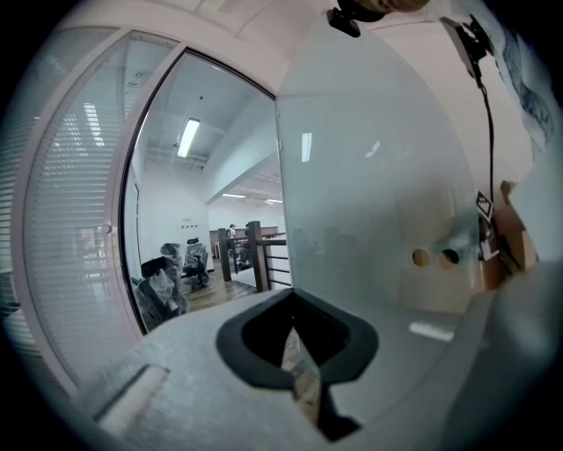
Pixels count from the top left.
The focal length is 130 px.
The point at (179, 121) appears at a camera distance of 175 cm.
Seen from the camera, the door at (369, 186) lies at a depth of 52 cm.
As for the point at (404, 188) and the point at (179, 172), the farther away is the point at (179, 172).
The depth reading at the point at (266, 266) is 175 cm.
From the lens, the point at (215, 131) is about 231 cm away.
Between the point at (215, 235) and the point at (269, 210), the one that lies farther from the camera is the point at (269, 210).
